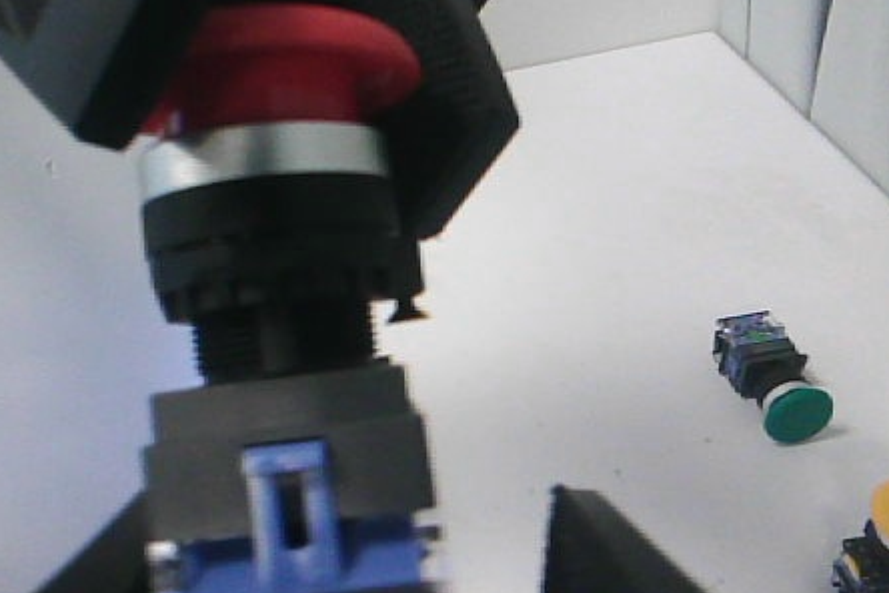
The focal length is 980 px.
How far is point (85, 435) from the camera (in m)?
1.064
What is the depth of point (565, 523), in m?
0.107
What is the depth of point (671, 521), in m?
0.536
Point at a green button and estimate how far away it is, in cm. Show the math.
Pixel: (801, 411)
Opposite edges: (765, 414), (831, 414)
Span in the image = 831 - 765 = 66 px
True span: about 3.6 cm
Distance = focal length * true span / span in the image = 980 * 3.6 / 66 = 53.5 cm
